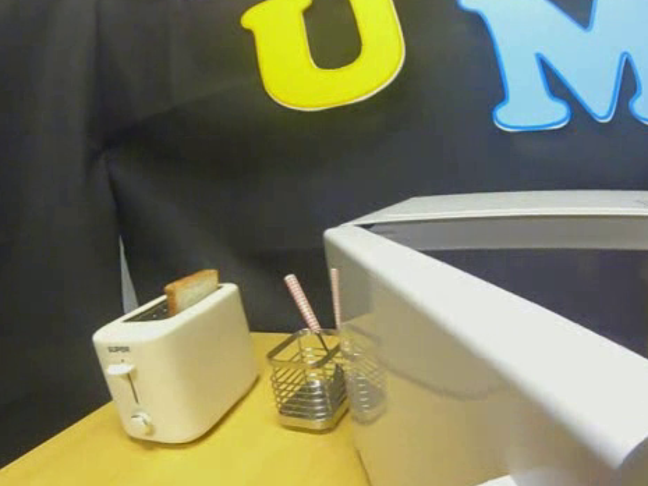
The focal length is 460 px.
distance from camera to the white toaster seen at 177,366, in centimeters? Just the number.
44.5
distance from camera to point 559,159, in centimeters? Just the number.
57.9
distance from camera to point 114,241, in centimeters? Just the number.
92.9
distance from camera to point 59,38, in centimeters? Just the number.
82.8
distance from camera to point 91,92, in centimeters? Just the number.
90.1
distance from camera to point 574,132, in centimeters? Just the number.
55.9
